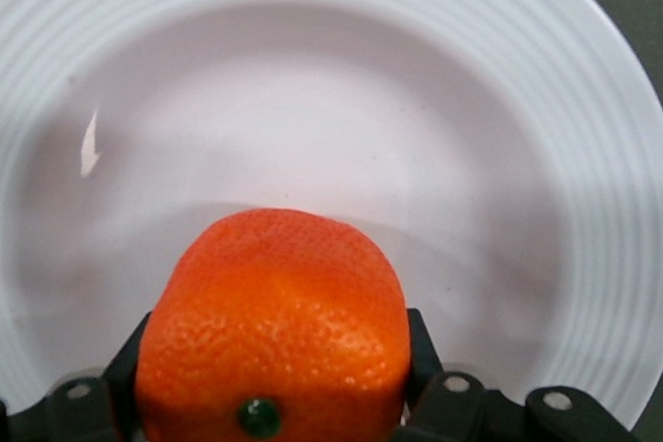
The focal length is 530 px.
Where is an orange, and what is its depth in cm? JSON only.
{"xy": [276, 354], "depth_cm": 10.7}
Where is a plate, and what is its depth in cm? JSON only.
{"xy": [328, 40], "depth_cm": 14.7}
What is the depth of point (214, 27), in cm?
14.3
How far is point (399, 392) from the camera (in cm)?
11.5
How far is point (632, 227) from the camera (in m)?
0.144
